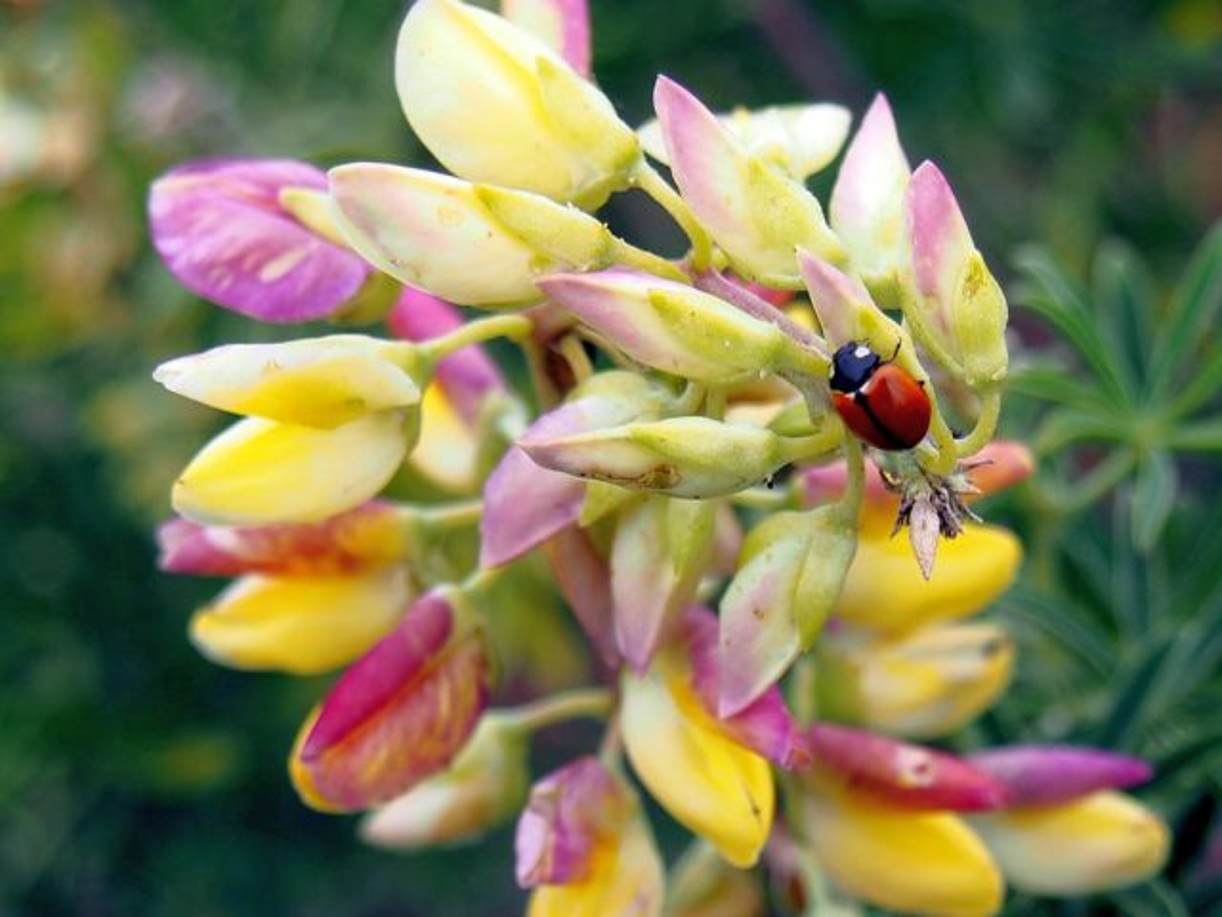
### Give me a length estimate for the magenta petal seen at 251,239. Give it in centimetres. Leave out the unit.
1.3

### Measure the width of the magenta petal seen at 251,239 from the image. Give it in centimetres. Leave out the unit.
0.9

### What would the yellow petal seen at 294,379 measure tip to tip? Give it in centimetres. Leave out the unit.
1.4

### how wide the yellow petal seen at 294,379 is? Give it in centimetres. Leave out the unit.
0.4

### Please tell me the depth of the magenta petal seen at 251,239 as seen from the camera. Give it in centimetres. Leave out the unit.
15.0

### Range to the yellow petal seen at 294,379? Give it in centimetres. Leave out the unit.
14.3

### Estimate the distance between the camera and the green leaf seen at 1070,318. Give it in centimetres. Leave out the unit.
18.1

